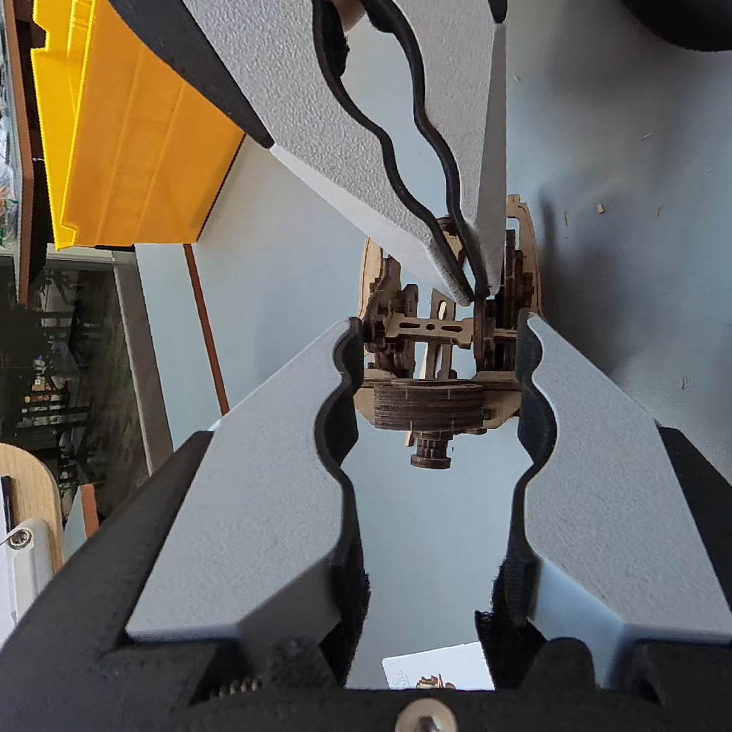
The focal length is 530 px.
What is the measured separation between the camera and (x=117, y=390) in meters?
4.966

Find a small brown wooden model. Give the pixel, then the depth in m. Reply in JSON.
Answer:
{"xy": [430, 401], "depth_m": 0.141}

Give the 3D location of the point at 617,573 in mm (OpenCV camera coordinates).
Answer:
(33, 27, 64)

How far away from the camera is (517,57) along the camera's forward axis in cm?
18.8

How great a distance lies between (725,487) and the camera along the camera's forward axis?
73 millimetres

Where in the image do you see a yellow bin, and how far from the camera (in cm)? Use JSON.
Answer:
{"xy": [122, 120], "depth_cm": 35.4}

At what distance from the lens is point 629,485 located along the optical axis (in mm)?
76

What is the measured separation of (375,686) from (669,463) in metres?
0.267

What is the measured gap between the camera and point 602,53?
15.9cm

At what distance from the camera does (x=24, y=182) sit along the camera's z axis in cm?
197.4

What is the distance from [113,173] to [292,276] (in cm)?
15.4

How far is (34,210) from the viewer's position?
2262 mm

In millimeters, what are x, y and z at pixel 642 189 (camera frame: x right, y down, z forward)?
(86, -54, 150)

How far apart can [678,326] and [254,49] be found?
0.433ft

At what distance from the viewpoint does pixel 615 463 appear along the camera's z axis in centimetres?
8.0
